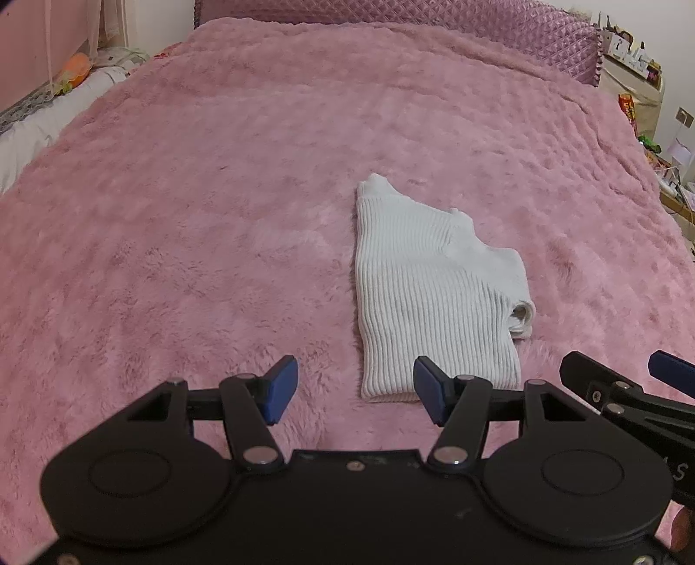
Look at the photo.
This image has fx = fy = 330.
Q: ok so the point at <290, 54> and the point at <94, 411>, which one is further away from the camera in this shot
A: Between the point at <290, 54> and the point at <94, 411>, the greater distance from the camera belongs to the point at <290, 54>.
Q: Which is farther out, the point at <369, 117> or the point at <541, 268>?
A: Between the point at <369, 117> and the point at <541, 268>, the object deeper in the scene is the point at <369, 117>.
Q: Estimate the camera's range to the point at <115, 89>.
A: The point at <115, 89> sits 70.5 centimetres from the camera.
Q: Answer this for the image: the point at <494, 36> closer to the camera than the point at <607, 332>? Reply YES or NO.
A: NO
